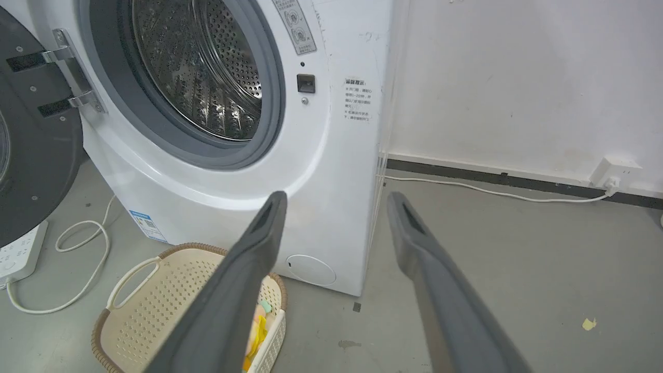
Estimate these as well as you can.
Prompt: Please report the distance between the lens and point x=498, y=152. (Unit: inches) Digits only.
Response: 31.4

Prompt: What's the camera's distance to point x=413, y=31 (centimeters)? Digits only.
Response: 66.7

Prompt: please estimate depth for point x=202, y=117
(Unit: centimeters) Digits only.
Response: 55.3

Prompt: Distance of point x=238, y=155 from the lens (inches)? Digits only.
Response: 16.4

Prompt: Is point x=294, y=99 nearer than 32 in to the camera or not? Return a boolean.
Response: true

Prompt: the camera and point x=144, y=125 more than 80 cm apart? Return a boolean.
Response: false

